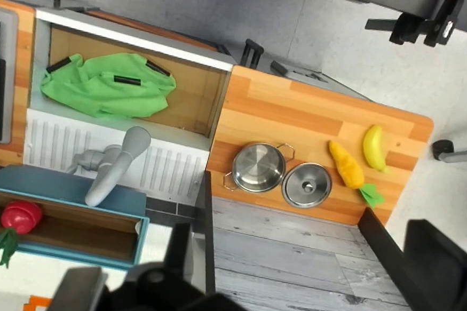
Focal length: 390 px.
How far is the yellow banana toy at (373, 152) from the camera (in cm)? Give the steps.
True size ≈ 8.5 cm
Edge pixels: (371, 127), (375, 169)
Apparent size = √((375 − 371)² + (169 − 127)²) = 42 px
Depth = focal length × true size / apparent size = 390 × 8.5 / 42 = 78.9 cm
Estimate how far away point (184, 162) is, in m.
0.730
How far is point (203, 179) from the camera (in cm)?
73.3
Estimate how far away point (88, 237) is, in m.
0.654
